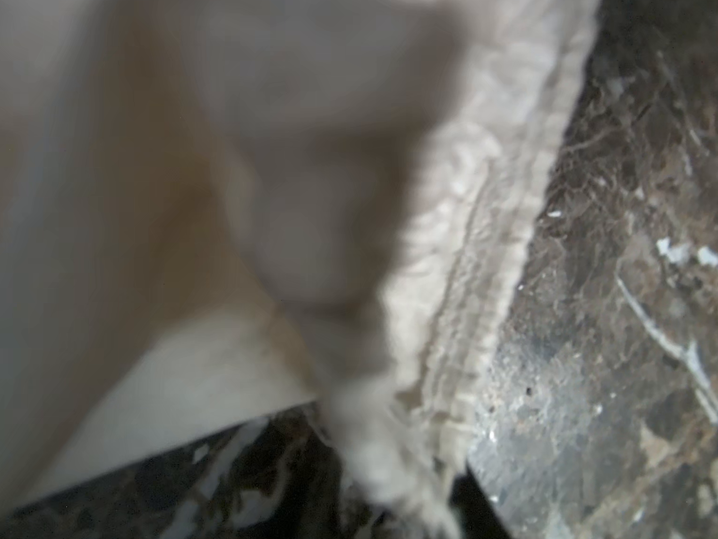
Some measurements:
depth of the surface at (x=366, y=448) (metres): 0.081
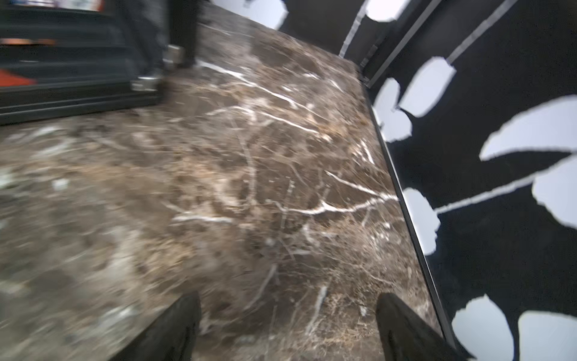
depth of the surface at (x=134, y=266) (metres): 0.147
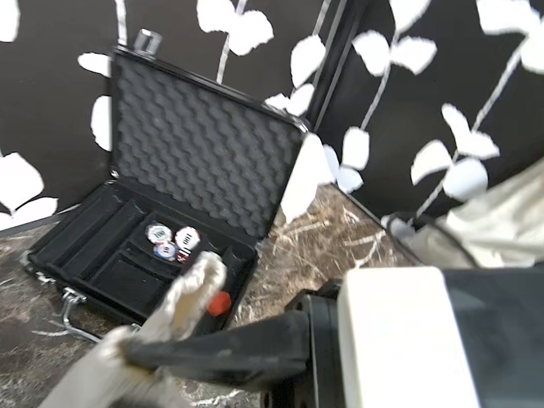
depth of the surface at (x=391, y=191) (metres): 0.811
